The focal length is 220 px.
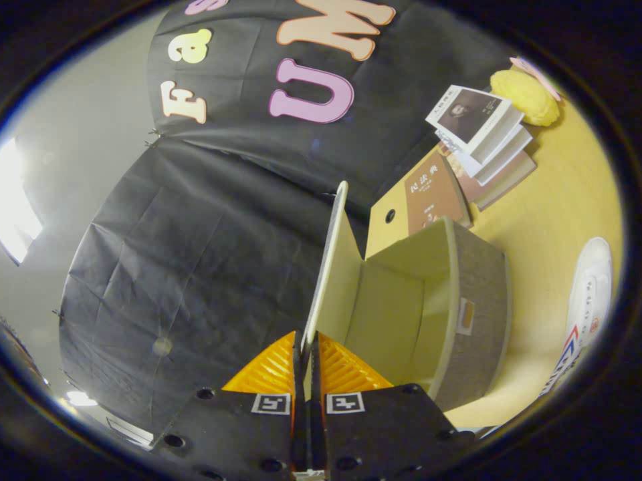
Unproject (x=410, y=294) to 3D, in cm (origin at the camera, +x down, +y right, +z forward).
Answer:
(11.3, 17.0, 37.5)

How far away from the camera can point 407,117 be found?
0.602 metres

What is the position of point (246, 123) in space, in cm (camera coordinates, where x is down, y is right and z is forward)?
(-59.3, -31.6, 79.5)

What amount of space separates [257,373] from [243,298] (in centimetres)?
80.3

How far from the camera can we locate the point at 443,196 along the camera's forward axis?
1.412ft

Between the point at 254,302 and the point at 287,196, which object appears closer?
the point at 254,302

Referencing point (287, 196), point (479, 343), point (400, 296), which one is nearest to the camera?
point (479, 343)

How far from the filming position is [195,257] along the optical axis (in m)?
0.808

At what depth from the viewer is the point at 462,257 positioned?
19.7 cm

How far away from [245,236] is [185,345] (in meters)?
0.602

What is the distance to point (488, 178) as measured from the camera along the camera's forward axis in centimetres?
29.8

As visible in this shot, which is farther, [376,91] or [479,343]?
[376,91]

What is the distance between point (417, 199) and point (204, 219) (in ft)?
2.753

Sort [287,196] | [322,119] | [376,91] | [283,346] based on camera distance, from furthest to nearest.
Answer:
[287,196], [322,119], [376,91], [283,346]

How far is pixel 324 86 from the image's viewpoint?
571 millimetres

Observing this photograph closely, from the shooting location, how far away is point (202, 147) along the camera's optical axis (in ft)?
3.126

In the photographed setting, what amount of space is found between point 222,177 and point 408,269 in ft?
3.141

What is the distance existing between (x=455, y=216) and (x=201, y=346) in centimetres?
97.8

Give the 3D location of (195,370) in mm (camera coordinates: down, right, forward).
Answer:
(618, -514, 644)

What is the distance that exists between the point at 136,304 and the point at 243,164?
905 millimetres

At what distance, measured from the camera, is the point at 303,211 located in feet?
3.234

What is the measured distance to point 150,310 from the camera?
0.673 m

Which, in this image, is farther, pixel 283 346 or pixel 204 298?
pixel 204 298
